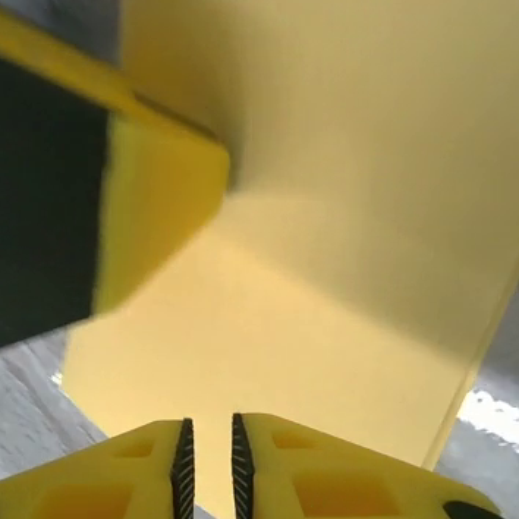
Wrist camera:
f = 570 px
Prompt: Does the end effector have to travel left to line up with the yellow sheet at x=396, y=43? Return a boolean.
Response: False

Prompt: depth of the yellow sheet at x=396, y=43
No need to be exact.
Response: Around 10 centimetres.

Prompt: wrist camera vertical offset from the gripper axis to the yellow sheet at x=396, y=43
No need to be exact.
Response: Up: 6 centimetres.

